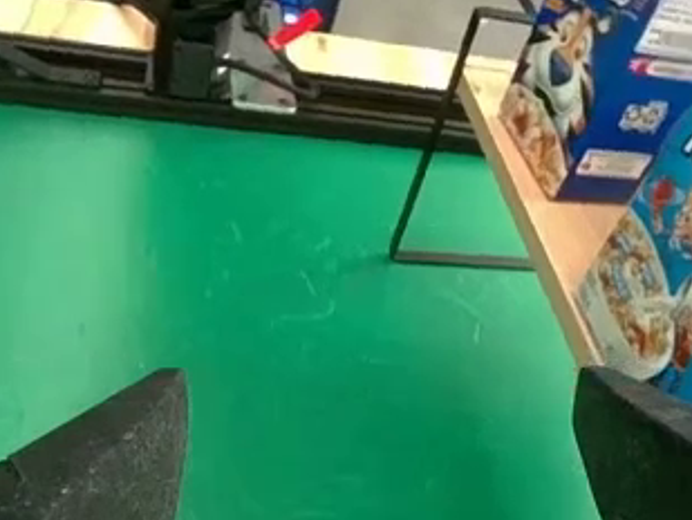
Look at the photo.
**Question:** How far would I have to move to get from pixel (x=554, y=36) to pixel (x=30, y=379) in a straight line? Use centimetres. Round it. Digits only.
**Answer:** 31

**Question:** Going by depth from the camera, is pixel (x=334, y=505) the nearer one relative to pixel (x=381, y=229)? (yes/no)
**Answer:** yes

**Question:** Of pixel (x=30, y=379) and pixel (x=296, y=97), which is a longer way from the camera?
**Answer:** pixel (x=296, y=97)

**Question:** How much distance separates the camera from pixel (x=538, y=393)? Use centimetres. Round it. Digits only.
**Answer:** 44

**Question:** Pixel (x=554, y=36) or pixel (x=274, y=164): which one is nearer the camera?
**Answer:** pixel (x=554, y=36)

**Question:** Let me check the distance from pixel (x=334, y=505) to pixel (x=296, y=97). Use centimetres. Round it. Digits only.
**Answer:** 35

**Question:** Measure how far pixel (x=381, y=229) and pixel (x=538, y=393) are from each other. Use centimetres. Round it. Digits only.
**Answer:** 16

